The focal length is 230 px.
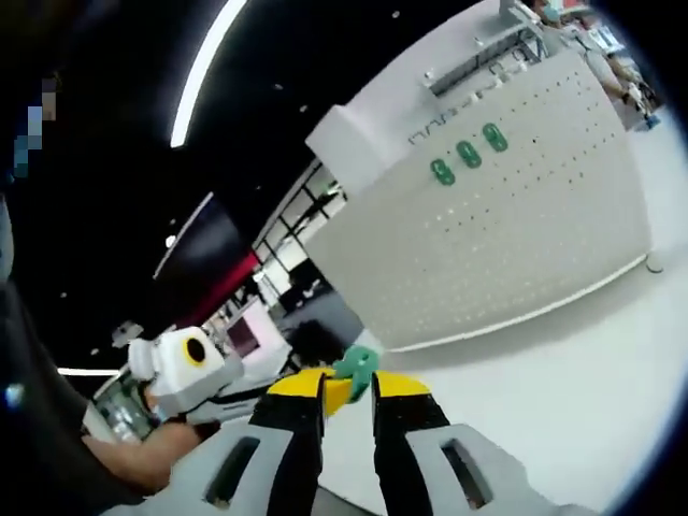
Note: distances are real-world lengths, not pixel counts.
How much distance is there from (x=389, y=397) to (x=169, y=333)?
17.1 cm

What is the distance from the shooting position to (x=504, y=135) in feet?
0.744

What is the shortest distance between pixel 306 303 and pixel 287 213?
262.7cm

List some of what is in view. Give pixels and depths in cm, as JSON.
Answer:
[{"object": "green hook assembly", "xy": [360, 366], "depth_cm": 13.9}, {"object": "mounting plate", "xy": [505, 237], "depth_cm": 29.9}]

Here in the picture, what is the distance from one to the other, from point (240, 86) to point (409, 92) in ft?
6.259

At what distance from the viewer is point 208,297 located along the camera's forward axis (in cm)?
78.1

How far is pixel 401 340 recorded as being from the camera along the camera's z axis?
0.541 metres

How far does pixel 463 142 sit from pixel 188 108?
1.865 metres

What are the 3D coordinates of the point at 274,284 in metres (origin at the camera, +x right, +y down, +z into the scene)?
(-2.009, 0.501, 6.021)

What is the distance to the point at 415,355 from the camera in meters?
0.505

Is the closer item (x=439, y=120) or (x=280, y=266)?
(x=439, y=120)

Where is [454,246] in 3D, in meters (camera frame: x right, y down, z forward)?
(0.181, -0.033, 0.359)

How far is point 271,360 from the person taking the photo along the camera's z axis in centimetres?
80.2

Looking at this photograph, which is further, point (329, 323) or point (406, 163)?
point (329, 323)

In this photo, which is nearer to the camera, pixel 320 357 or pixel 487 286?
pixel 487 286

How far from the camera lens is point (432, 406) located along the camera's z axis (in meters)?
0.073

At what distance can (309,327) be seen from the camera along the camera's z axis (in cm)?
280.5

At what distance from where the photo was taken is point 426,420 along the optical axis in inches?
2.54
